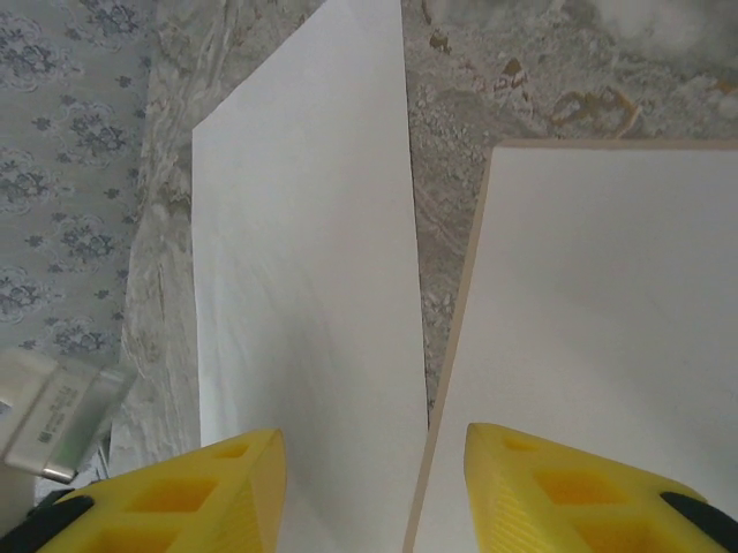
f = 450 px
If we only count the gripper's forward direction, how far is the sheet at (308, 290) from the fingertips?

11.7 centimetres along the approach axis.

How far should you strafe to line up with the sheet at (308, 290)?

I'd say 2.9 centimetres left.

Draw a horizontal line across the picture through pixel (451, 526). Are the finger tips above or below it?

The finger tips appear above pixel (451, 526) in the picture.

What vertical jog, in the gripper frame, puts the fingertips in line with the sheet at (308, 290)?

Go 2.3 centimetres down.

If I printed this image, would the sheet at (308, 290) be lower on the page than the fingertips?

No.

